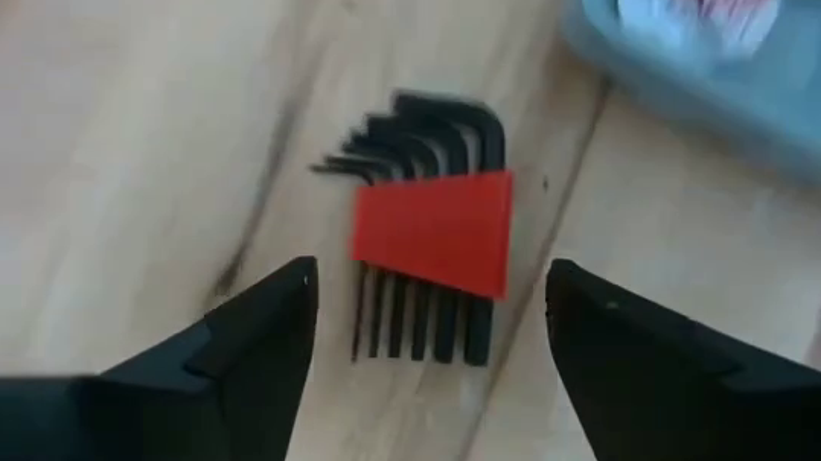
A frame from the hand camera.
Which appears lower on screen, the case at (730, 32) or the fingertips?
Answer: the fingertips
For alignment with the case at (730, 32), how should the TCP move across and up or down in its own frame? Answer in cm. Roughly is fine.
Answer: 7 right, then 5 up
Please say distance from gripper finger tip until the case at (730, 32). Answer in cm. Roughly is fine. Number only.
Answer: 9
